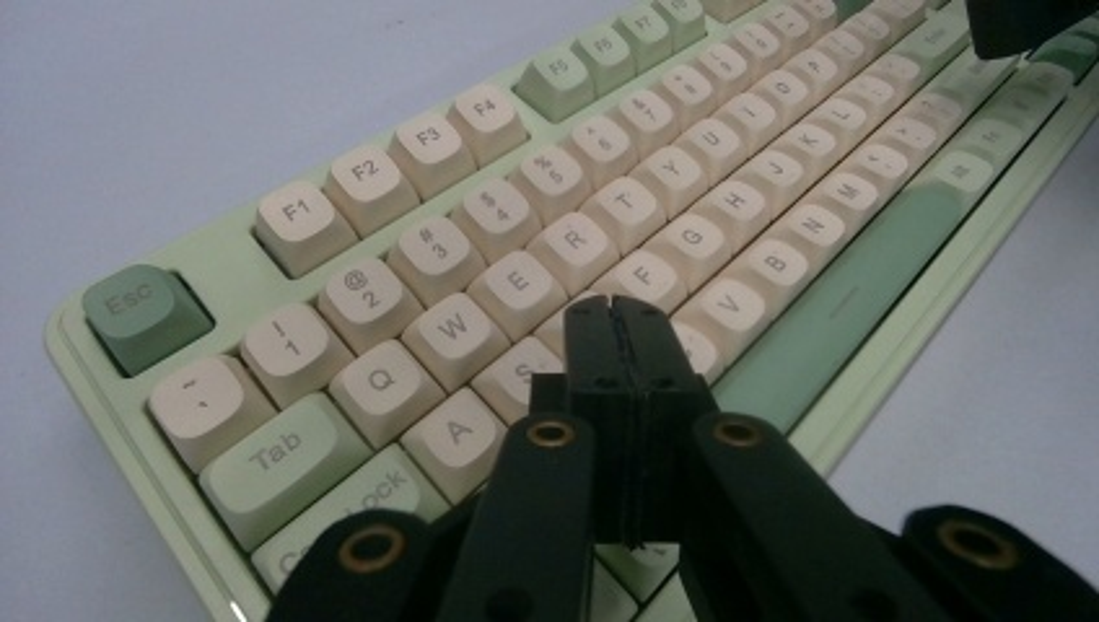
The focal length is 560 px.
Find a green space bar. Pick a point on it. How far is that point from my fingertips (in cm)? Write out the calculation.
Where the fingertips would meet: at (597, 348), depth ≈ 11.4 cm
Green space bar: at (768, 387), depth ≈ 12.4 cm
Forward = object depth − fingertip depth = 12.4 − 11.4 = 1.0 cm
Right of the fingertips ≈ 3.9 cm
Down from the fingertips ≈ 0.9 cm
Straight-line distance = √(forward² + right² + down²) = √(1.0² + 3.9² + 0.9²) = 4.1 cm
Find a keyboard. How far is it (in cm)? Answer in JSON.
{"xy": [768, 164], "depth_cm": 16.0}
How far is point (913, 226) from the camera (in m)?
0.15
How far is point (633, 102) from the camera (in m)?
0.16
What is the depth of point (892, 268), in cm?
14.5
